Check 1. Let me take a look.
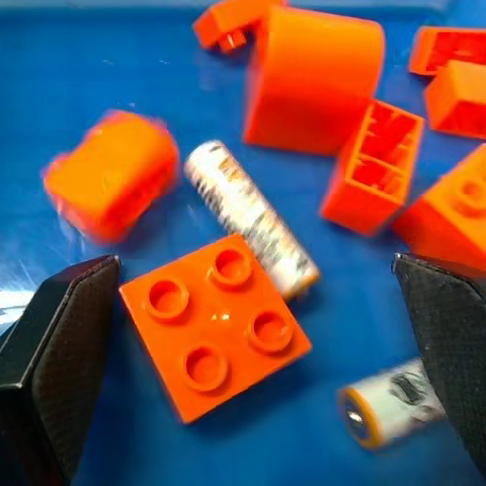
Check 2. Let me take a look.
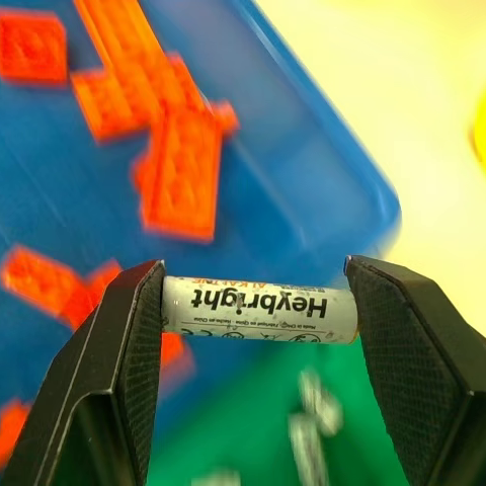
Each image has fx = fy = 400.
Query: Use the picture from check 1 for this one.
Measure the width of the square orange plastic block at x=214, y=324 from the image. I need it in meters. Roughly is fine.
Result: 0.03
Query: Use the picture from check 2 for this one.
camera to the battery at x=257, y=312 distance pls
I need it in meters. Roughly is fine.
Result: 0.09
